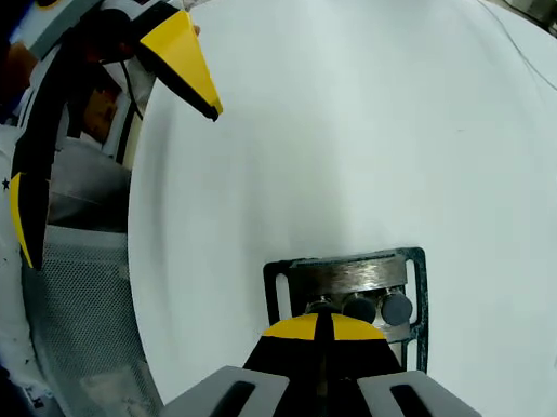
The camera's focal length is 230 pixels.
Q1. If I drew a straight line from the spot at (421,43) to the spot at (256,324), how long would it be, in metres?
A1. 0.380 m

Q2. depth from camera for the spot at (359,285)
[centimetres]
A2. 13.4 cm

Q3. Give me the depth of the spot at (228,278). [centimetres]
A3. 20.3 cm

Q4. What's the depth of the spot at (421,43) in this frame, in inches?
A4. 7.8 in

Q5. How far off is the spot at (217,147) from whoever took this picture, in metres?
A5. 0.230 m

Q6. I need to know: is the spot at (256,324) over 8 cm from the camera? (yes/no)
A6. Yes

